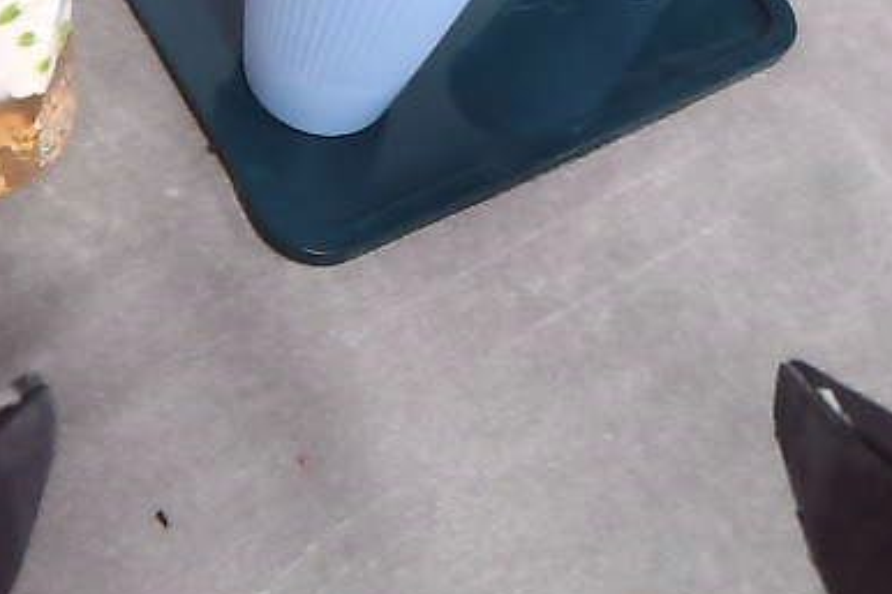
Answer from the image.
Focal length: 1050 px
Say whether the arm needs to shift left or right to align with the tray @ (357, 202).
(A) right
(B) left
(B)
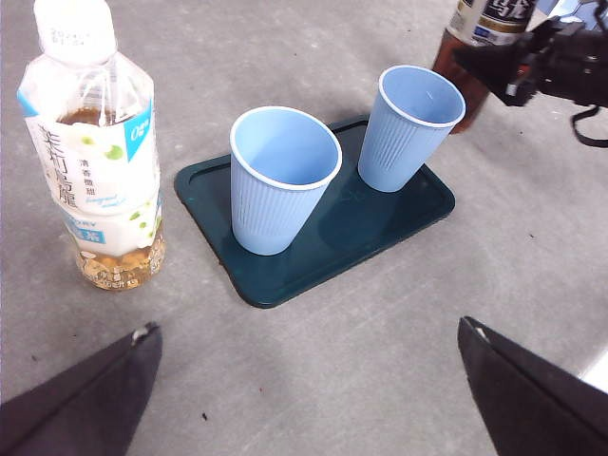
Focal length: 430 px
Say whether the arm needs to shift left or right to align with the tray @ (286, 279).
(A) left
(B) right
(A)
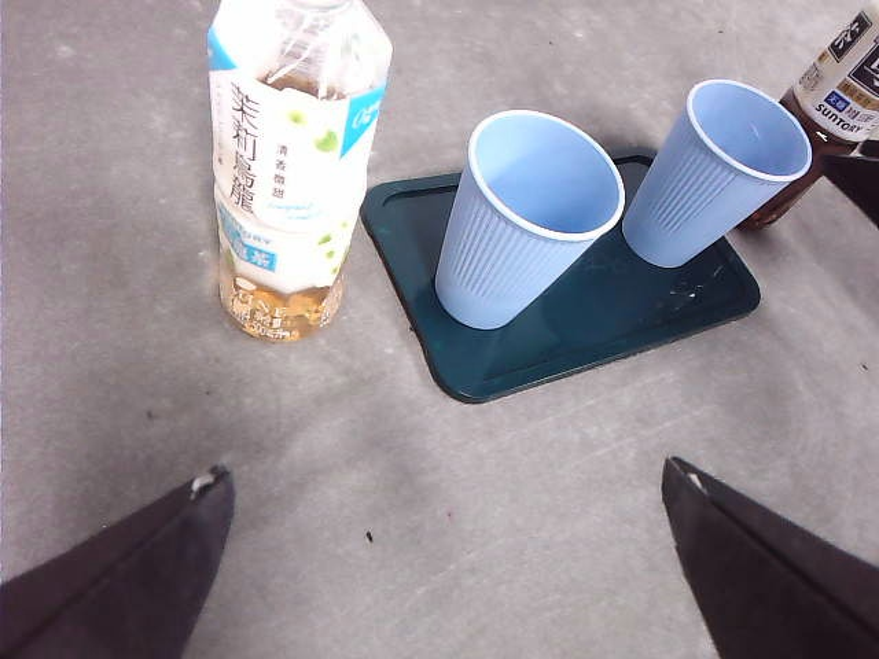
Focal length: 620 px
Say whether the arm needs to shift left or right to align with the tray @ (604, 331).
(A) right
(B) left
(A)
